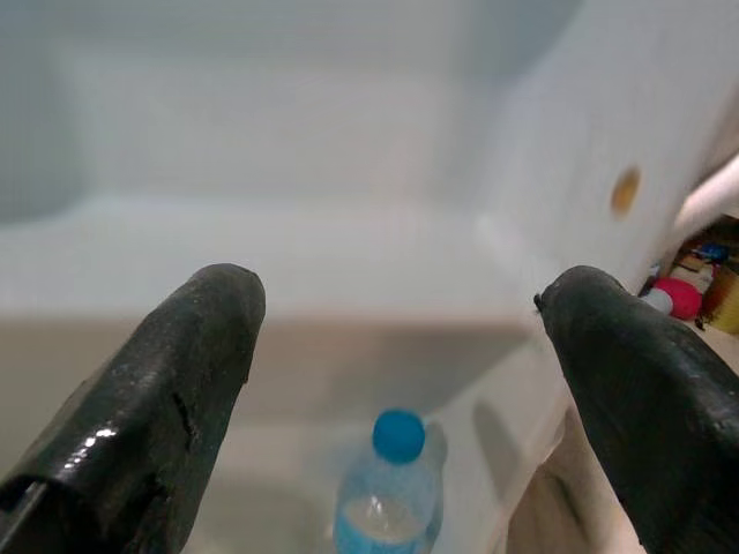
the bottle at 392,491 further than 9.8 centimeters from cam yes
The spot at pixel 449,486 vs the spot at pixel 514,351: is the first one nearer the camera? no
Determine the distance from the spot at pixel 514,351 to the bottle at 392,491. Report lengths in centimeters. 11.0 centimeters
